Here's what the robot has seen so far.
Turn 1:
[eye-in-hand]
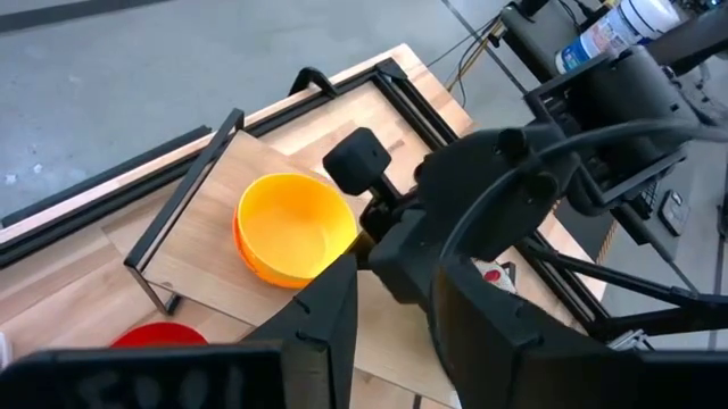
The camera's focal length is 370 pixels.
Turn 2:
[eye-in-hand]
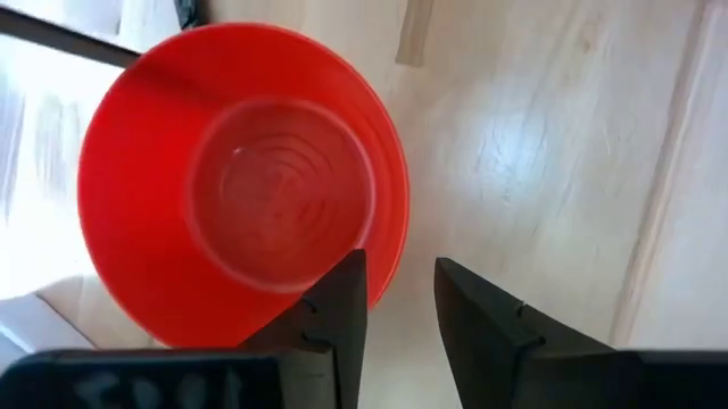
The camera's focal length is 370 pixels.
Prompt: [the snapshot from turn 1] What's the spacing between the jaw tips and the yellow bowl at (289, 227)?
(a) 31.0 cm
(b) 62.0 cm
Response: a

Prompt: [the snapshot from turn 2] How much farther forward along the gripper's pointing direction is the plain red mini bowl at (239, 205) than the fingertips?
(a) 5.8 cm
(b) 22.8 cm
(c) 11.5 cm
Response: a

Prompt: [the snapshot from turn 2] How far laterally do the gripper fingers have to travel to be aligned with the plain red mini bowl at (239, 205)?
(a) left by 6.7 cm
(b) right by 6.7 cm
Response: a

